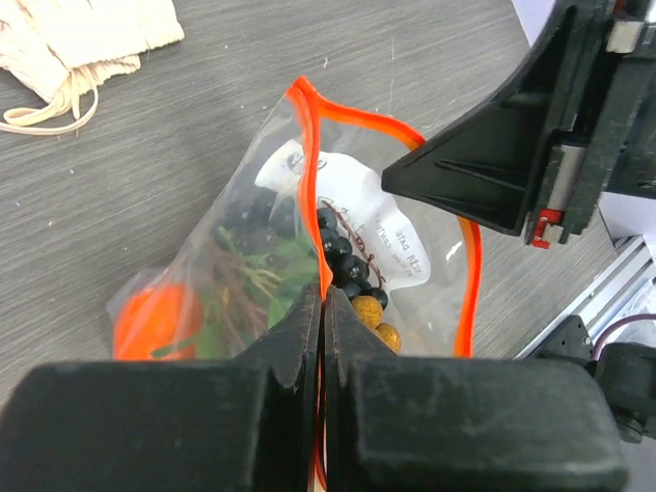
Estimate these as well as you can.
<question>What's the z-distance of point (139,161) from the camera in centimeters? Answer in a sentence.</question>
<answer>I'd say 33.2 cm.</answer>
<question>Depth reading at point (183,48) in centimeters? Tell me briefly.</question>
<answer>Roughly 35.7 cm from the viewpoint.</answer>
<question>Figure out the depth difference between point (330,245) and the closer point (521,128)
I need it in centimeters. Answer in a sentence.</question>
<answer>Point (330,245) is 5.2 cm farther back.</answer>
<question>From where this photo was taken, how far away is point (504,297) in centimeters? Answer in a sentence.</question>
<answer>Its depth is about 49.3 cm.</answer>
